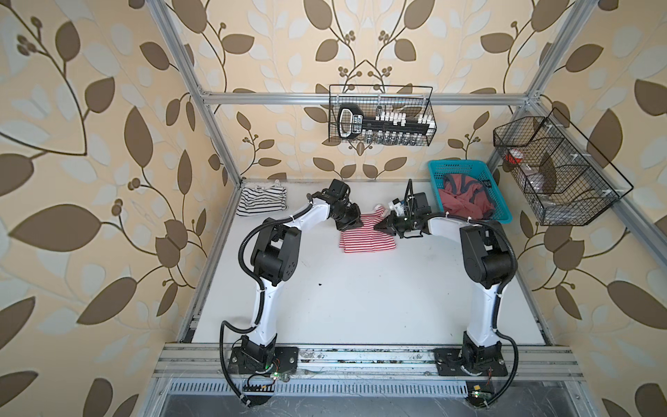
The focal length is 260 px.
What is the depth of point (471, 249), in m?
0.570
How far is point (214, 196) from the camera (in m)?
1.076
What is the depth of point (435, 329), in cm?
84.3
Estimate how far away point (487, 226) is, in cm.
61.2
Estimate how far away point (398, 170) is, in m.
1.226
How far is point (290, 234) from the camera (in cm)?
56.8
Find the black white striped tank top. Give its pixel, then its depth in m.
(257, 199), 1.122 m
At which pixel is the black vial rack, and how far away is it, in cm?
(388, 128), 84.9 cm
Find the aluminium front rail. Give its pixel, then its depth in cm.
(173, 361), 76.7 cm
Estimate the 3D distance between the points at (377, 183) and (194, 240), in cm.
80.8
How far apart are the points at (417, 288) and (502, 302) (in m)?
0.336
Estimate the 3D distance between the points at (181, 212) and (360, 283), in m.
0.663
